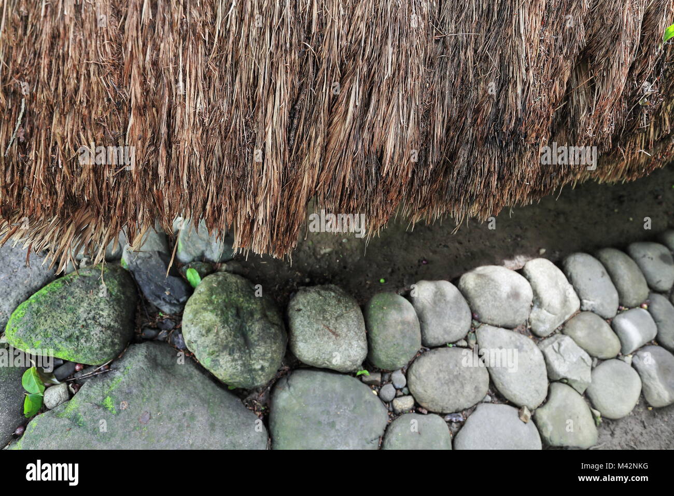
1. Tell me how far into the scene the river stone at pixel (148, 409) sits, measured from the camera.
0.759 m
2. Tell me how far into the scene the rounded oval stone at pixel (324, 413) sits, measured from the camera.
0.832 m
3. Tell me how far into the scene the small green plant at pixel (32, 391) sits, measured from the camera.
0.739 m
